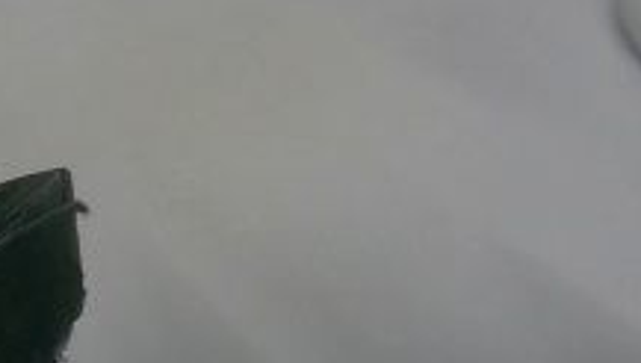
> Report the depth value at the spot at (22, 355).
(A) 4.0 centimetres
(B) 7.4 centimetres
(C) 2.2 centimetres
B
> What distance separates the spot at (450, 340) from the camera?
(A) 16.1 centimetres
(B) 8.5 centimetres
A
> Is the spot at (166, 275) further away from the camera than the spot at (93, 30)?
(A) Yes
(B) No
B
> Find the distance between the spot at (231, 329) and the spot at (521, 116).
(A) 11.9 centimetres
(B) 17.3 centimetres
A
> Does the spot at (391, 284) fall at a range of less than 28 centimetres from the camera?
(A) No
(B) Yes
B
